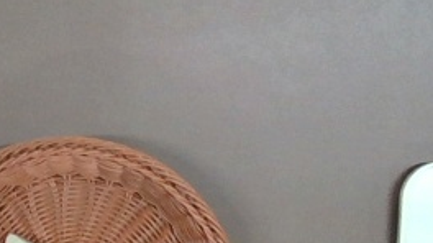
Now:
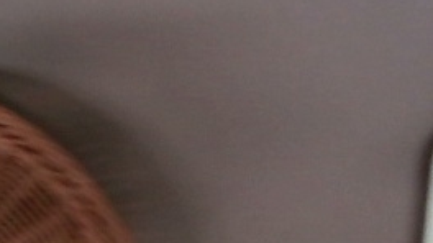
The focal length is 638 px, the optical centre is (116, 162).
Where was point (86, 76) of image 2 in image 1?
[189, 143]
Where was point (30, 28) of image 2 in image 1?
[154, 111]
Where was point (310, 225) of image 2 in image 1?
[328, 241]
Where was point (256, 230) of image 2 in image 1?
out of view
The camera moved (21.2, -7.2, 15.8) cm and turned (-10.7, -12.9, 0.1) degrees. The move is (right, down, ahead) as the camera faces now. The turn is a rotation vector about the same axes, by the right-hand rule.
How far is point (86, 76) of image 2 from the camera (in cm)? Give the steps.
Match in image 1: (189, 143)
Lens distortion: small
With the camera's turn undone = (189, 143) rotated by (10.7, 12.9, -0.1) degrees = (345, 16)
Shift in x = 345 − 86 = 259 px
Pixels from centre = 345 − 116 = 229 px
Depth = (focal length × move right − pixels from centre × move ahead) ÷ shift = (638 × 21.2 − 229 × 15.8) ÷ 259 = (13525.6 − 3618.2) ÷ 259 = 9907.4 ÷ 259 = 38.3 cm
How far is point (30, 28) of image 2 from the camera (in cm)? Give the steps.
Match in image 1: (154, 111)
Lens distortion: small
With the camera's turn undone = (154, 111) rotated by (10.7, 12.9, -0.1) degrees = (307, -18)
Shift in x = 307 − 30 = 277 px
Pixels from centre = 307 − 116 = 191 px
Depth = (focal length × move right − pixels from centre × move ahead) ÷ shift = (638 × 21.2 − 191 × 15.8) ÷ 277 = (13525.6 − 3017.8) ÷ 277 = 10507.8 ÷ 277 = 37.9 cm
